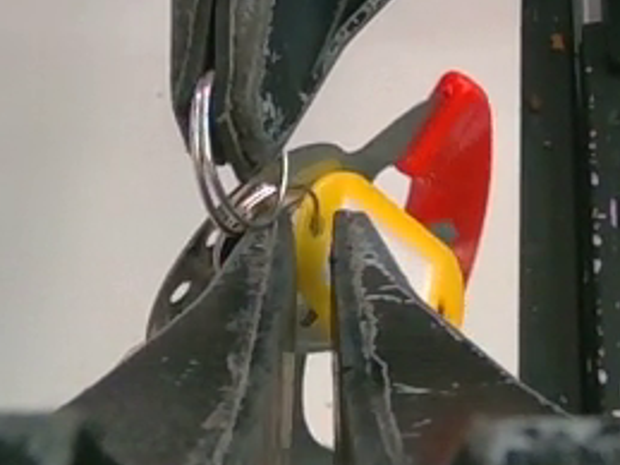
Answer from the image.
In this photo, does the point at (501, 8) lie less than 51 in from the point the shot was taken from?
yes
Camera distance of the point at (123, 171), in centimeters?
approx. 53.2 cm
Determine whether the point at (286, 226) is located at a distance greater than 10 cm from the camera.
yes
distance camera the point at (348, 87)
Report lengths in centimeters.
approx. 54.6 cm
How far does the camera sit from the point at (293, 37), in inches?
approx. 5.4 in
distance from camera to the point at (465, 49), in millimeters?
approx. 552 mm
